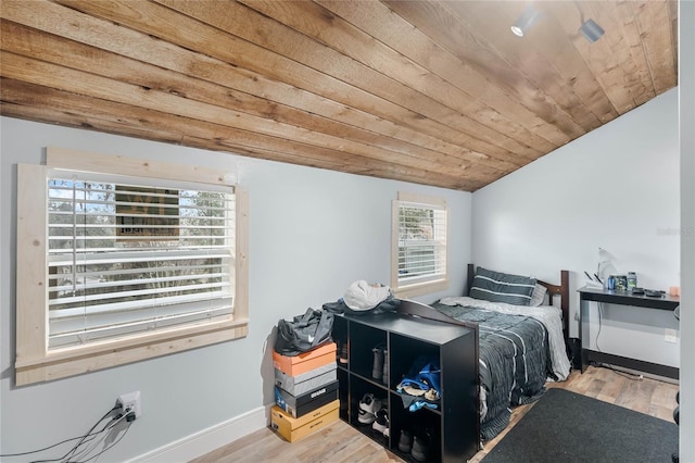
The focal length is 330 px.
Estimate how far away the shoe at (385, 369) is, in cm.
220.3
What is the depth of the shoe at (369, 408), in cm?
238.1
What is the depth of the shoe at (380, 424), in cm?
226.6
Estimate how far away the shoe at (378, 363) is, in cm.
228.3
